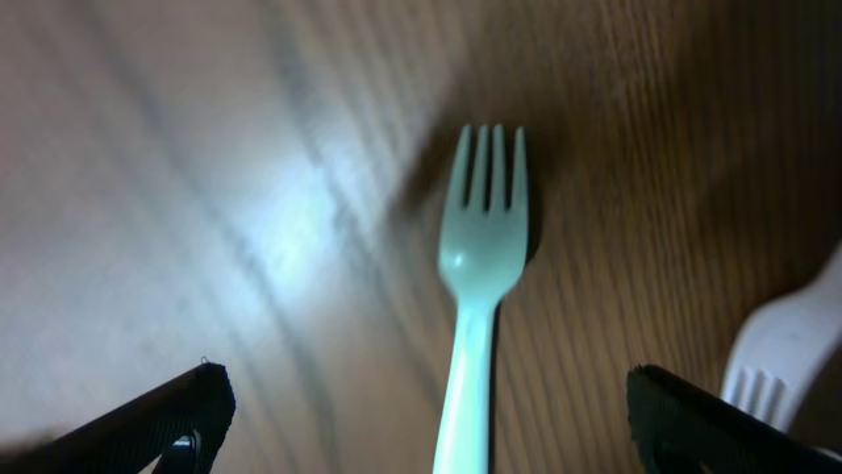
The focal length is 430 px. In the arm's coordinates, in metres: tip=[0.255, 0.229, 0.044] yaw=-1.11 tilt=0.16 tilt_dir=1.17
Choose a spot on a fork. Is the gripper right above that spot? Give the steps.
Fork: pixel (483, 231)
Where the gripper would land: (438, 283)
Gap right in the picture ≈ 0.014 m
Gap up in the picture ≈ 0.023 m
Picture right, in the arm's axes = (cos(yaw), sin(yaw)) = (cos(-1.11), sin(-1.11)) = (0.445, -0.896)
Picture up, in the arm's axes = (-sin(yaw), cos(yaw)) = (0.896, 0.445)
Move = gap right × picture right + gap up × picture up = 0.014 × (0.445, -0.896) + 0.023 × (0.896, 0.445) = (0.027, -0.002) m
Target = tip + move = (0.255, 0.229) + (0.027, -0.002) = (0.282, 0.227) m
Distance to move = √(0.027² + (-0.002)²) = 0.027 m
Lined up (within 0.02 m)? 0.027 ≥ 0.02, so no
